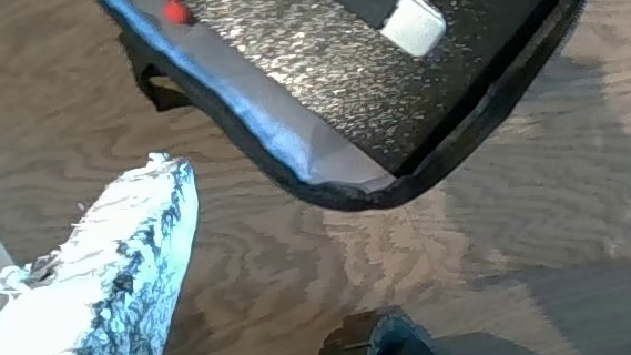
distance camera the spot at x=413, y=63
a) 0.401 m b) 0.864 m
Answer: a) 0.401 m
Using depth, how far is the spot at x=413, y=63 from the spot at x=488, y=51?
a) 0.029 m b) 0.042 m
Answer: b) 0.042 m
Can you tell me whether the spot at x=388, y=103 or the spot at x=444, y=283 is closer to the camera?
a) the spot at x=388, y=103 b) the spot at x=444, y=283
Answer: a) the spot at x=388, y=103
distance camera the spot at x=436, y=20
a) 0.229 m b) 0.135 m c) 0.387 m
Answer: c) 0.387 m
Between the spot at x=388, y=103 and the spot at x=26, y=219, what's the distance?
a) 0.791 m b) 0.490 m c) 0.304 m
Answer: b) 0.490 m
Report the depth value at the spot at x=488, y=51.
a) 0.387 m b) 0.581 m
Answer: a) 0.387 m
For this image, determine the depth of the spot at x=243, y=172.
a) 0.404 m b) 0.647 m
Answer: b) 0.647 m
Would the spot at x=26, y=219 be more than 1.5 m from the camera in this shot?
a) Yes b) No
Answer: b) No
